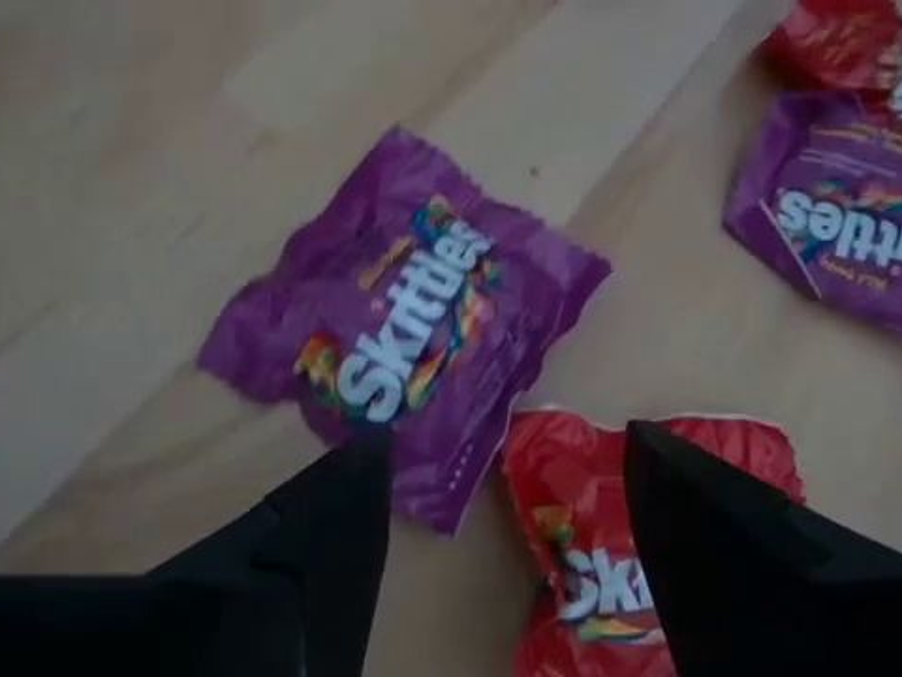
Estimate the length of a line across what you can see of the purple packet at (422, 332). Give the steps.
Real size: about 6.3 cm
Opposite edges: (288, 243), (516, 395)
Size in the image = sqrt((516 - 288)^2 + (395 - 243)^2) = 274 px
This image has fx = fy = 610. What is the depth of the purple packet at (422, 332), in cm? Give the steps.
Depth = focal length * real size / size in the image = 610 * 6.3 / 274 = 14.0 cm
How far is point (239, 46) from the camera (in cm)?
15.9
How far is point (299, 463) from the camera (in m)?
0.131
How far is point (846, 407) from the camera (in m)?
0.170
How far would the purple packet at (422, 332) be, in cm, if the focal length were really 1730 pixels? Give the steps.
Depth = focal length * real size / size in the image = 1730 * 6.3 / 274 = 39.8 cm
